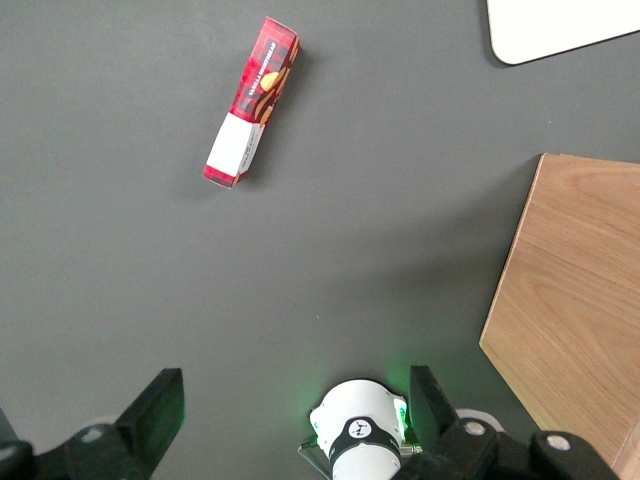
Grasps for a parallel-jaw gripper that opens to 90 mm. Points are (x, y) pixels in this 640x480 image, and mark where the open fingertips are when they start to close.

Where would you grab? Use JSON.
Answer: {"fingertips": [[226, 91], [275, 117]]}

